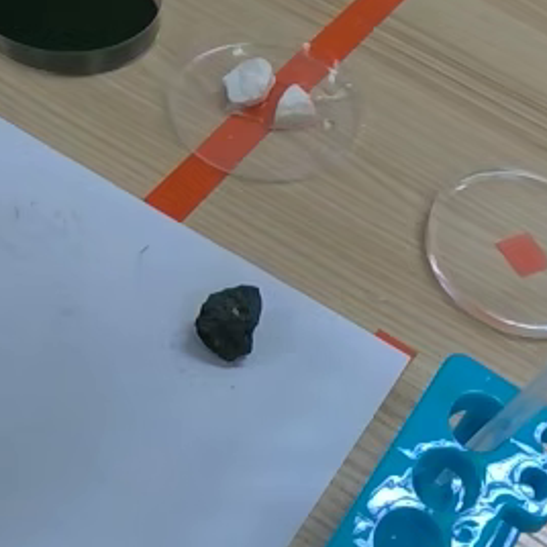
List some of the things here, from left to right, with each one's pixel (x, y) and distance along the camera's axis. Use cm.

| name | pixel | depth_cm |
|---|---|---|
| clear glass petri dish | [196, 107] | 36.1 |
| black rock | [227, 319] | 29.2 |
| white stone | [250, 82] | 35.8 |
| white stone | [294, 109] | 36.0 |

